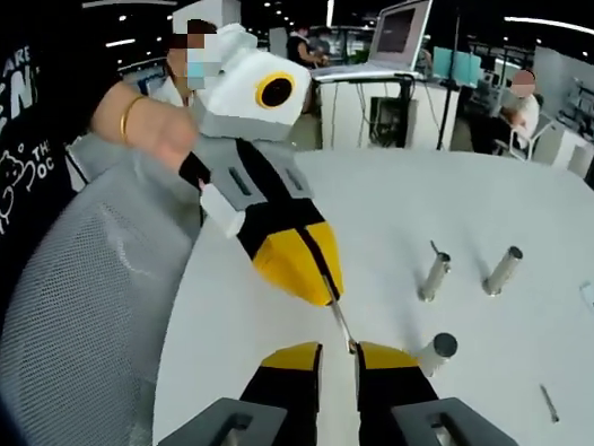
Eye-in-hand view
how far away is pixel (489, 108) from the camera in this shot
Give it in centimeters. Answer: 251.8
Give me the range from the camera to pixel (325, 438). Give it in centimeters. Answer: 12.8
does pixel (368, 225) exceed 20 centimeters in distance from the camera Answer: yes
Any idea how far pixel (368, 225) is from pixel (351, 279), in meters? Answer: 0.093
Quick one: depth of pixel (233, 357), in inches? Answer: 7.7
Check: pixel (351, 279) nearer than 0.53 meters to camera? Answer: yes
